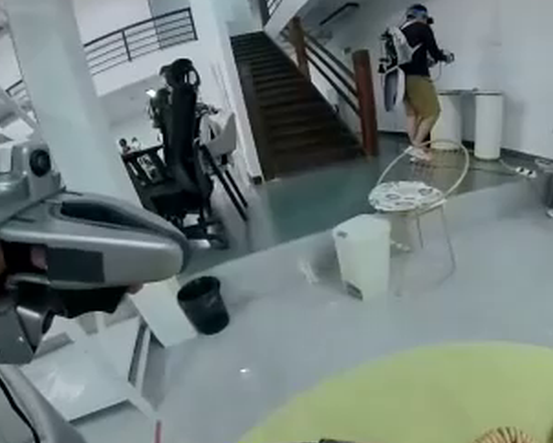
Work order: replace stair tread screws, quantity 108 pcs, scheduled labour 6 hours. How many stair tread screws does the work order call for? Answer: 108 pcs
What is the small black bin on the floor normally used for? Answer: Holding rubbish
The surface at 365,185 is how far from the surface at 515,74? Answer: About 218 cm, straight-line.
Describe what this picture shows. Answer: A bright indoor space with a dark staircase, a black office chair, a round wire-backed chair, a black bin and a person wearing a backpack, with part of a grey robotic device at the left edge.
depth from camera for the surface at 218,330 Answer: The camera is 153 cm from the surface at 218,330.
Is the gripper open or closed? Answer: It isn't clear from this view whether the gripper is open or closed.
Please tell me the depth of the staircase at 290,90 as seen from the camera. Answer: Estimated at 447 cm.
how far between the surface at 273,114 and the staircase at 290,90 Answer: Estimated: 74 cm.
